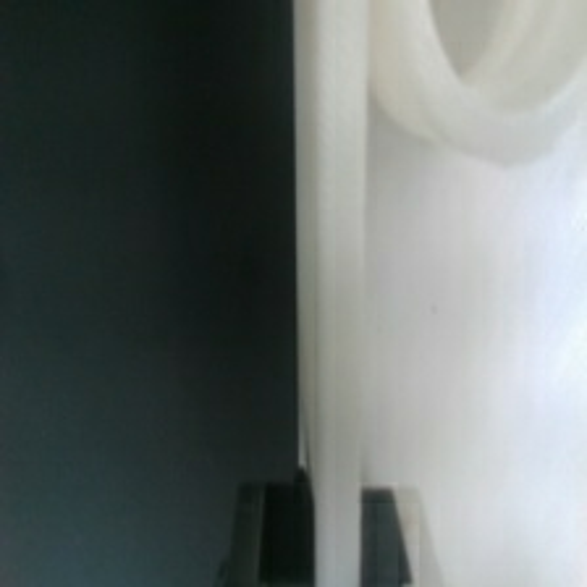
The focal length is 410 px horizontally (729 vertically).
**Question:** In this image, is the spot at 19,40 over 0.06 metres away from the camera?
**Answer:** yep

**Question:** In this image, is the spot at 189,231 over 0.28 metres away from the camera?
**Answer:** nope

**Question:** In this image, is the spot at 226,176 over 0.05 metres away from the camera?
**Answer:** yep

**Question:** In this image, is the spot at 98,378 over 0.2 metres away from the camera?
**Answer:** nope

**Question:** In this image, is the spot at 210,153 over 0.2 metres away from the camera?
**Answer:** nope

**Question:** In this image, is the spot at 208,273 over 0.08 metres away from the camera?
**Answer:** yep

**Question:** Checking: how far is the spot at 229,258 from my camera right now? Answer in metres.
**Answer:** 0.124 metres

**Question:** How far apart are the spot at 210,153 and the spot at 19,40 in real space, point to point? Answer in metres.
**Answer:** 0.052 metres

